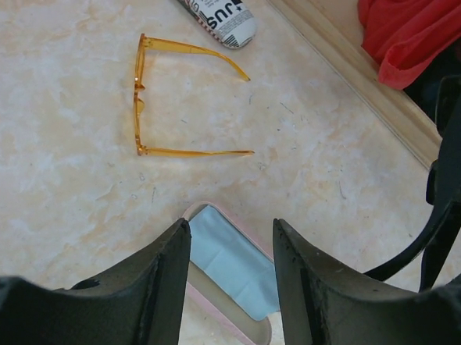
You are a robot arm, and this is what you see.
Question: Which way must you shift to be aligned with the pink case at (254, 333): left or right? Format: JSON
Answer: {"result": "right"}

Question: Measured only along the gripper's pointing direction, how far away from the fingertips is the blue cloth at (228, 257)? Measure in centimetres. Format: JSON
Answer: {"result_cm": 8.2}

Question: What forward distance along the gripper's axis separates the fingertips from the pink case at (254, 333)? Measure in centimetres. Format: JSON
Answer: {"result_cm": 0.6}

